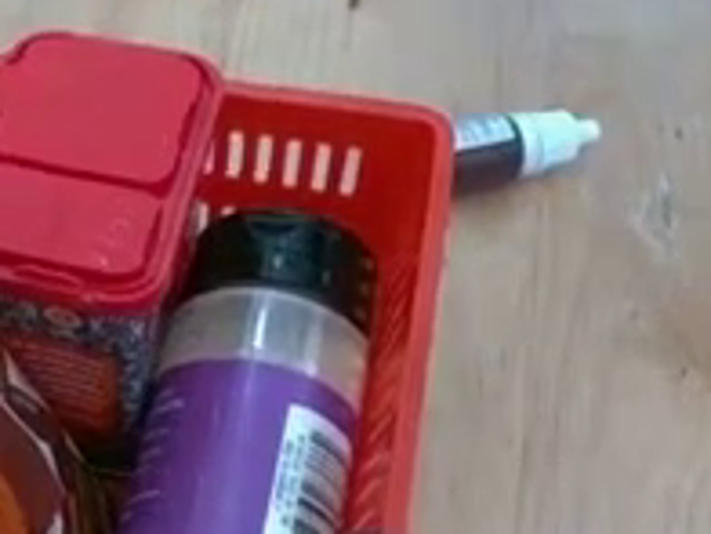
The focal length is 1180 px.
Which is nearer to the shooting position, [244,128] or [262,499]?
[262,499]

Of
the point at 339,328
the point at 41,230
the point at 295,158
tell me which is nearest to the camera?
the point at 41,230

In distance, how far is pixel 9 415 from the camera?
0.570 feet

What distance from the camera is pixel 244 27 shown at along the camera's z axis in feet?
1.232

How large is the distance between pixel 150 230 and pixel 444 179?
77 millimetres

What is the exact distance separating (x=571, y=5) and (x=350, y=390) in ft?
0.592

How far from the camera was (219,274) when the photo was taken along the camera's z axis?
268mm

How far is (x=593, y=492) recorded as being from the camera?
30.1cm

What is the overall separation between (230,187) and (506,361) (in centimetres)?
8.5

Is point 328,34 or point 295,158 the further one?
point 328,34

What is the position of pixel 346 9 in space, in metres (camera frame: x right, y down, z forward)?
(-0.005, -0.080, 0.384)

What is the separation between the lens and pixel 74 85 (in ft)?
0.798

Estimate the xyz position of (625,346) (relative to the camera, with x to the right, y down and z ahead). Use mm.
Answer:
(66, 21, 325)

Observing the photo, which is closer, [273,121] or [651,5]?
[273,121]

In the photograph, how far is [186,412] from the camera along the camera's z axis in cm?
24.9

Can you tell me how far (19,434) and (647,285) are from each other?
0.206 m

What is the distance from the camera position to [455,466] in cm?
30.0

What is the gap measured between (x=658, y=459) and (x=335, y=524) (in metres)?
0.097

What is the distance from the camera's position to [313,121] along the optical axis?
285 mm

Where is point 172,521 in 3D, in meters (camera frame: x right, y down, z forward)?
(-0.036, 0.051, 0.233)

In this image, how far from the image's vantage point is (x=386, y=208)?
0.291 meters

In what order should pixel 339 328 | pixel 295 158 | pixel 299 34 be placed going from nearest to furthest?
pixel 339 328 < pixel 295 158 < pixel 299 34
